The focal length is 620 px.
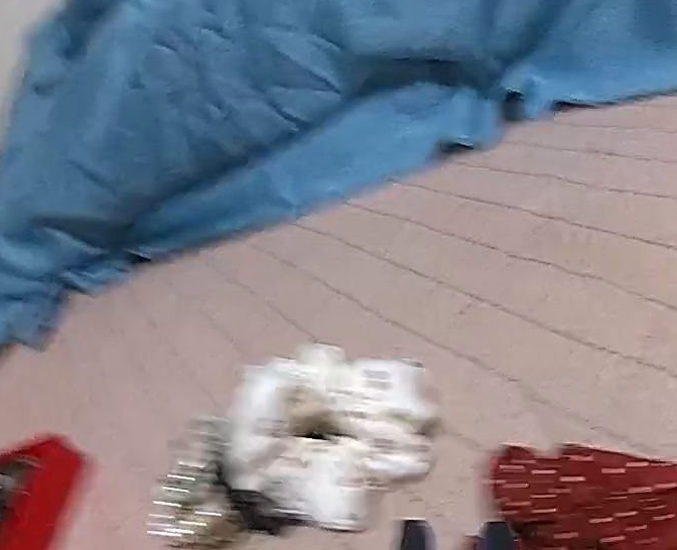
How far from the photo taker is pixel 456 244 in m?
0.366

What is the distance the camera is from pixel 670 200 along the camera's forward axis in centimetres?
29.6

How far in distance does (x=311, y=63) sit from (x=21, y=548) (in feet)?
1.401

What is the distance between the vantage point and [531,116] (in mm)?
452

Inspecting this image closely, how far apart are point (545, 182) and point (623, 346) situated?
0.157m

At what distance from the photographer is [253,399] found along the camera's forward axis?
0.244 meters

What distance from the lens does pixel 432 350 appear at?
30.3 centimetres

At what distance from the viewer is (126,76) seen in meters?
0.635

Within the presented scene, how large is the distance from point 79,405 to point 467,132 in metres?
0.378

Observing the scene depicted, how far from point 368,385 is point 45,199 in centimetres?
55.3

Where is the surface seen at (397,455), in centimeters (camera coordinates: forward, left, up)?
(23.9, -2.3, -7.2)

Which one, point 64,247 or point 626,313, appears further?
point 64,247

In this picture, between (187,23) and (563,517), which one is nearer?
(563,517)

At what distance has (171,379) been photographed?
0.420 metres

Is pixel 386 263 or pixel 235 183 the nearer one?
pixel 386 263

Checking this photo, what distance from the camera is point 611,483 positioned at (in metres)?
0.160

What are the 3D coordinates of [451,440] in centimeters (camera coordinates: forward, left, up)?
(25.0, -4.7, -6.9)

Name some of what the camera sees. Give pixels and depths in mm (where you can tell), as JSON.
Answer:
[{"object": "white scrunchie", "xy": [337, 434], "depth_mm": 244}, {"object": "bead bracelets", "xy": [191, 505]}, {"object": "red dotted scrunchie", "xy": [610, 540], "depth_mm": 137}]
